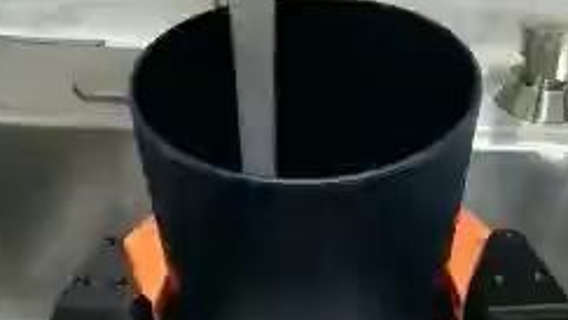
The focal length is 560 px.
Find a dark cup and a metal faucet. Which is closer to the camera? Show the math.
Dark cup: pixel (307, 269), depth: about 9.4 cm
Metal faucet: pixel (541, 94), depth: about 35.0 cm
Depths: 9.4 < 35.0
Answer: dark cup
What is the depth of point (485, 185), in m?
0.330
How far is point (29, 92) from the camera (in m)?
0.400
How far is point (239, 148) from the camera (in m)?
0.149
